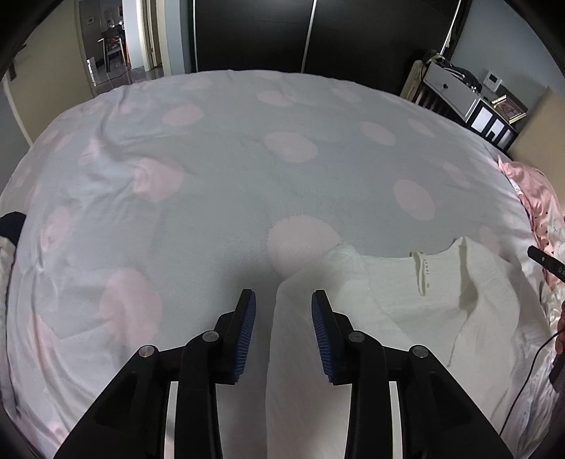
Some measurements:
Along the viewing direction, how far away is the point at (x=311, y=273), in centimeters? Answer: Depth: 17.2 cm.
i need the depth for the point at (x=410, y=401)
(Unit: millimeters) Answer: Looks like 47 mm.
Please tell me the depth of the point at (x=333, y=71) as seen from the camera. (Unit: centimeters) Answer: Approximately 108.6 cm.
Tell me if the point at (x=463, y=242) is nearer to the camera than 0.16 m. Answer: no
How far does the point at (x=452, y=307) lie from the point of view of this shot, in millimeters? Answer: About 187 mm from the camera.
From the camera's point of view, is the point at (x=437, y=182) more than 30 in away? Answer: no
